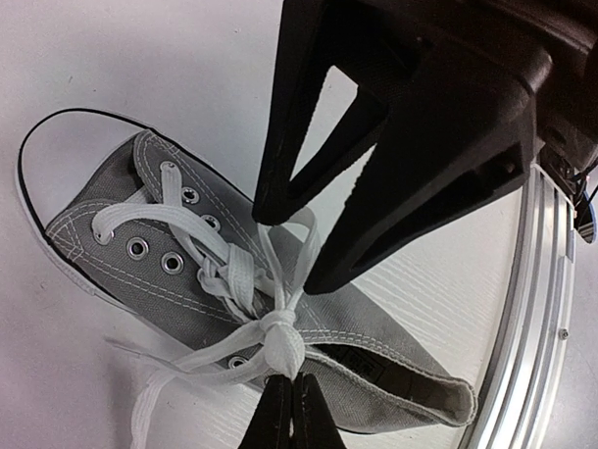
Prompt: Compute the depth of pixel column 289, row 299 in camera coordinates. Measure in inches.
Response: That's 4.7in.

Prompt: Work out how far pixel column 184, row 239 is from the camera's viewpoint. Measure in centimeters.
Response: I'd say 12.7cm.

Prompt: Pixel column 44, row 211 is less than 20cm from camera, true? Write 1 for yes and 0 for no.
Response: 1

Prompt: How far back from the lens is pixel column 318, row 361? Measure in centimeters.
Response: Estimated at 12.5cm.

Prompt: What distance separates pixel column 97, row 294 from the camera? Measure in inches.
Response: It's roughly 5.9in from the lens.

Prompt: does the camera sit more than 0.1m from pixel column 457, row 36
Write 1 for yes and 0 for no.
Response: 0

